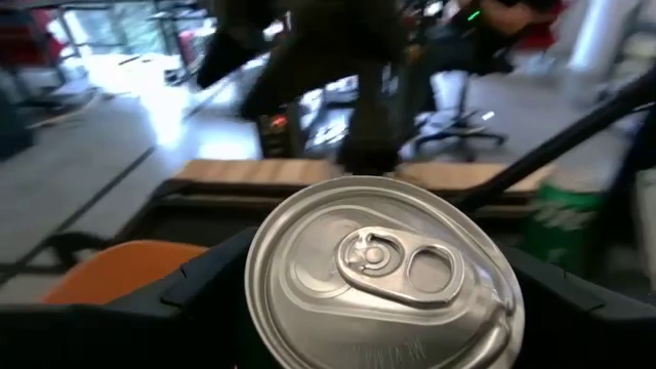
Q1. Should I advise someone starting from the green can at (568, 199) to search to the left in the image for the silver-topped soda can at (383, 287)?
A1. yes

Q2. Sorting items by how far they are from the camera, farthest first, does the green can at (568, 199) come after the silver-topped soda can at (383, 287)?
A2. no

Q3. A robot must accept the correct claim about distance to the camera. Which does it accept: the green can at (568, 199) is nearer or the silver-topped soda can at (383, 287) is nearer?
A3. the silver-topped soda can is nearer

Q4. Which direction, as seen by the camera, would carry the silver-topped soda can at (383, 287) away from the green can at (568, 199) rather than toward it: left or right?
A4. left

